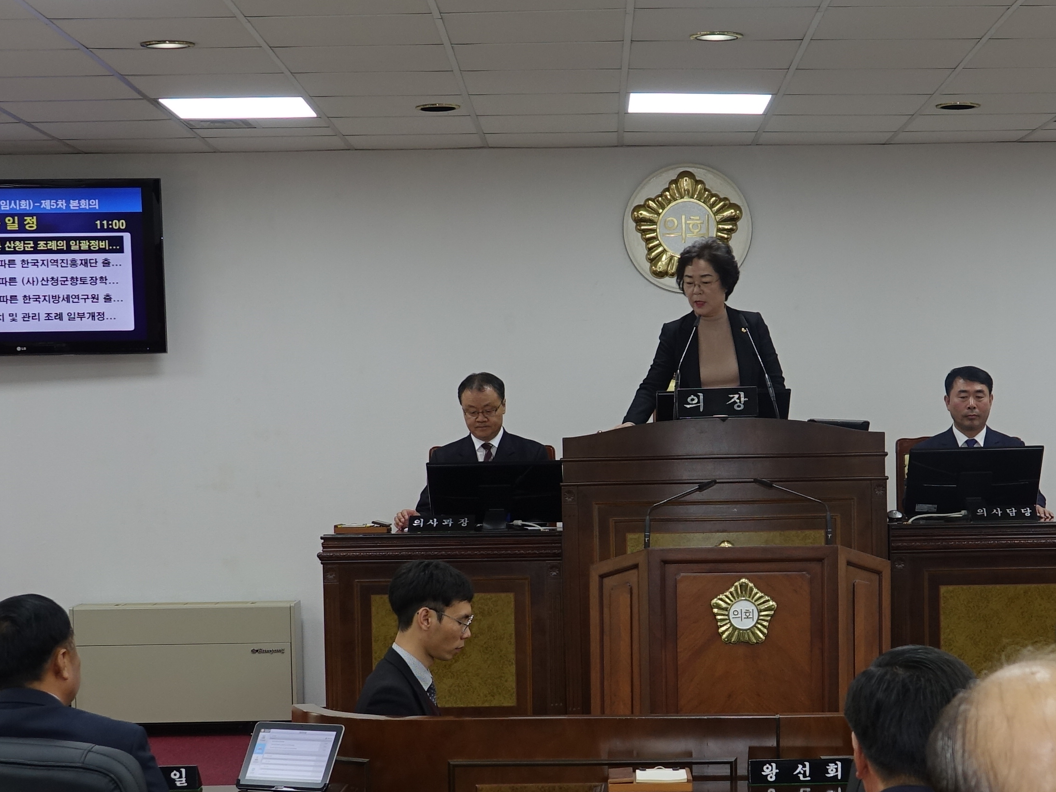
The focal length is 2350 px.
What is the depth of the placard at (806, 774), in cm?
571.0
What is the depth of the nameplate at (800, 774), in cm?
571.0
